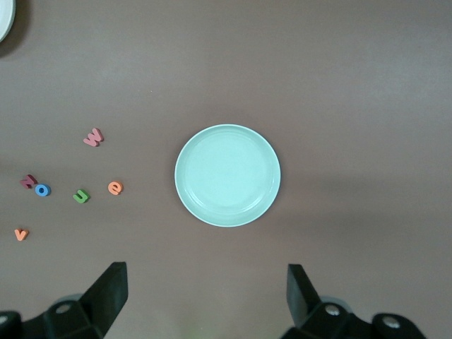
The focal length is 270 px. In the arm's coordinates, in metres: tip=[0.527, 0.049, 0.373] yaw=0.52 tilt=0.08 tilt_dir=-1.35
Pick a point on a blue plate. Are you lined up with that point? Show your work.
Blue plate: pixel (228, 171)
Going straight down, the gripper lands at: (224, 165)
Error right in the image ≈ 0.007 m
Error up in the image ≈ -0.011 m
Image right, in the arm's axes = (cos(yaw), sin(yaw)) = (cos(0.52), sin(0.52)) = (0.868, 0.497)
Image up, in the arm's axes = (-sin(yaw), cos(yaw)) = (-0.497, 0.868)
Move = error right × image right + error up × image up = 0.007 × (0.868, 0.497) + (-0.011) × (-0.497, 0.868) = (0.012, -0.006) m
Goal = tip + move = (0.527, 0.049) + (0.012, -0.006) = (0.539, 0.043) m
Length of the move = √(0.012² + (-0.006)²) = 0.013 m
Lined up (within 0.02 m)? 0.013 < 0.02, so yes
